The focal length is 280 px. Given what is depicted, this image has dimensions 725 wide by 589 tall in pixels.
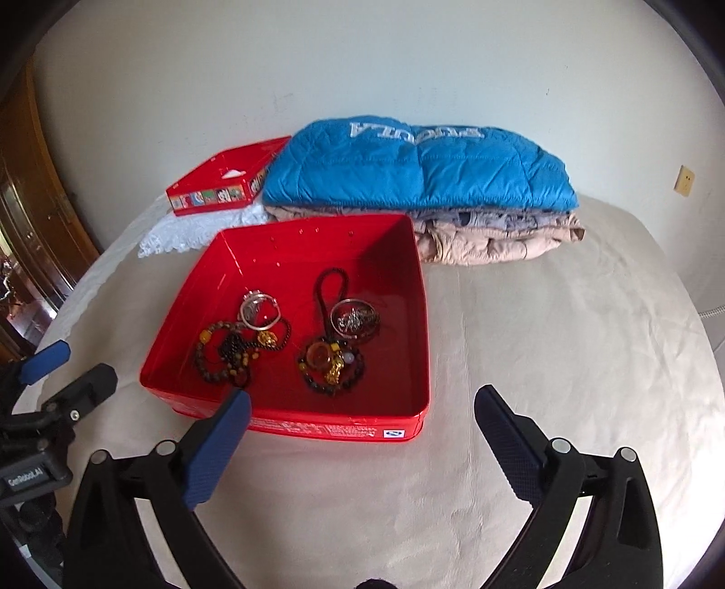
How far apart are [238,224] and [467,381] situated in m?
0.41

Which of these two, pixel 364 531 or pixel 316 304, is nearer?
pixel 364 531

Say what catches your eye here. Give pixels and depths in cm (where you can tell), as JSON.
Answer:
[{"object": "folded blue jacket", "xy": [417, 170], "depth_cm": 33.2}, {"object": "silver bangle", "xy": [356, 317]}, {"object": "dark bead bracelet", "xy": [331, 363]}]

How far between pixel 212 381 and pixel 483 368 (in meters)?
0.27

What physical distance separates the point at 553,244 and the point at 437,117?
0.36 metres

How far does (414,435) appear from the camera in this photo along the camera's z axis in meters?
0.20

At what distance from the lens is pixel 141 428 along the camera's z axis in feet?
0.71

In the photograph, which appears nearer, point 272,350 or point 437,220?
point 272,350

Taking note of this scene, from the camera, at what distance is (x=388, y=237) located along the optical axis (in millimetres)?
326

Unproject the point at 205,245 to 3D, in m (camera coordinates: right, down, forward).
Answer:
(-0.269, -0.109, 0.416)

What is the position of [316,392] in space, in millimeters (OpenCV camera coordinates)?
(-41, 76, 245)

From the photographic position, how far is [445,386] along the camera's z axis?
0.774 ft

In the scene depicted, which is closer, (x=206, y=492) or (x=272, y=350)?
(x=206, y=492)

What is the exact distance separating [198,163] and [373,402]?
32.32 inches

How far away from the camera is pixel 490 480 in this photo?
176 mm

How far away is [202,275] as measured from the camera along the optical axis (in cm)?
29.3

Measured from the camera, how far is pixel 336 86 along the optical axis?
459 millimetres

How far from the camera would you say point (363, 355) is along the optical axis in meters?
0.26
